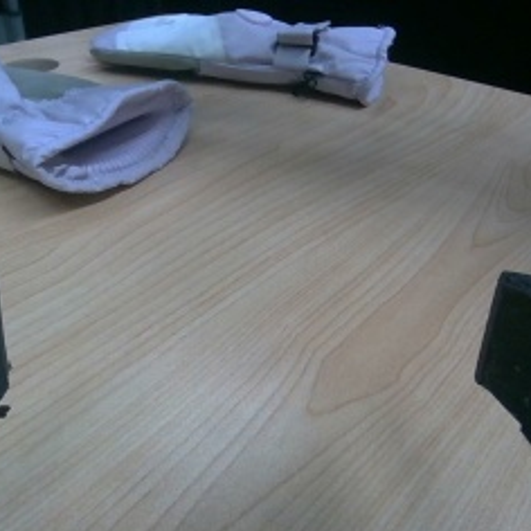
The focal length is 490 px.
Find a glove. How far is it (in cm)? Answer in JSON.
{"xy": [237, 46], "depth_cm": 37.2}
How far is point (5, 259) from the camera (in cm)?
21.1
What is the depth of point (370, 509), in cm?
12.7
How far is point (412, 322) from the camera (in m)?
0.182
